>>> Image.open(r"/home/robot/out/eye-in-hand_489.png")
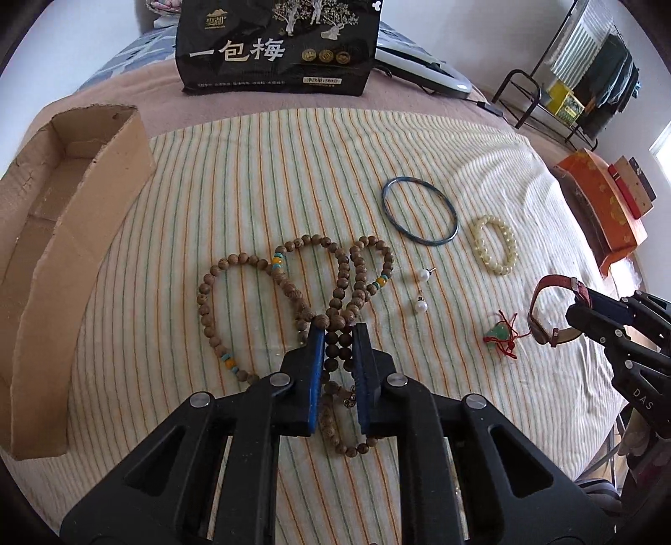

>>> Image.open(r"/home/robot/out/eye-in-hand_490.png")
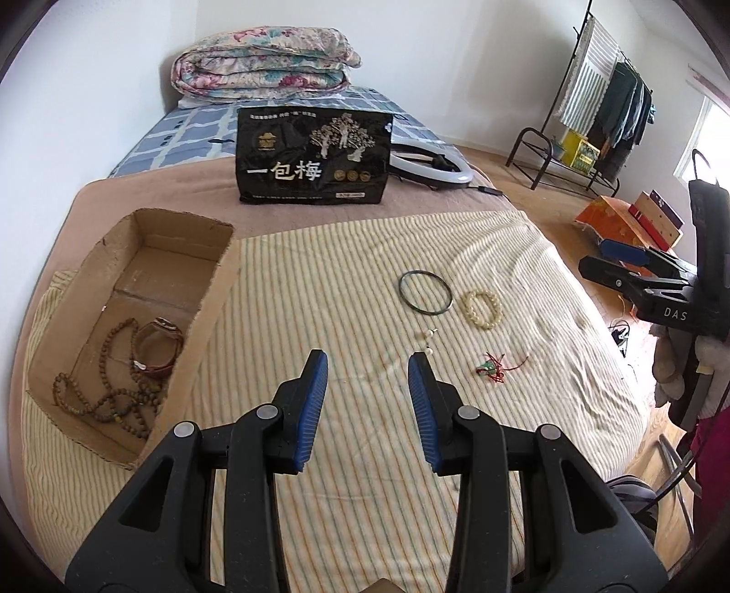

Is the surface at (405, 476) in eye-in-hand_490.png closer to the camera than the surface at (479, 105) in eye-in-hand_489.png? Yes.
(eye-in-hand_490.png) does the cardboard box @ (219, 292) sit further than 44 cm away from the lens No.
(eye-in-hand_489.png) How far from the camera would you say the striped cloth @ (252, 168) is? 18.6 cm.
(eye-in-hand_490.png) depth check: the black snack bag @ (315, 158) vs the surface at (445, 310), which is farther The black snack bag @ (315, 158).
